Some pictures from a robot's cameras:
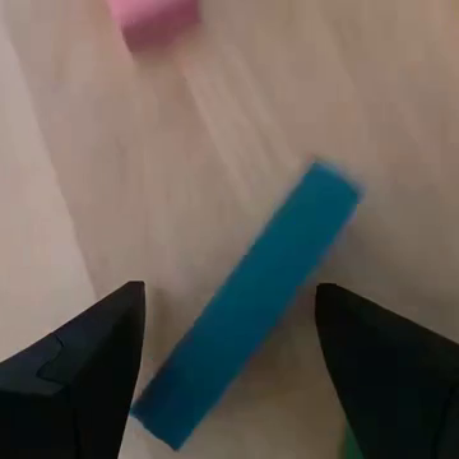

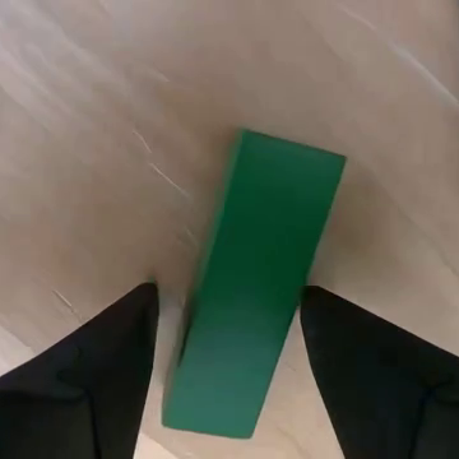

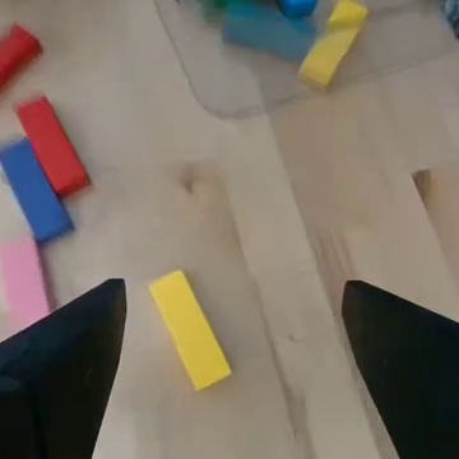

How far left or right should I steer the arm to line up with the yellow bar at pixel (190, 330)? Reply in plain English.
Should be 0.6 in left.
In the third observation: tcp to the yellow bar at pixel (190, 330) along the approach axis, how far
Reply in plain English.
About 4.9 in along the axis.
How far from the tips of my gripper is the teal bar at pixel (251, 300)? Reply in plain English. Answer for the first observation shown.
My estimate: 0.6 in.
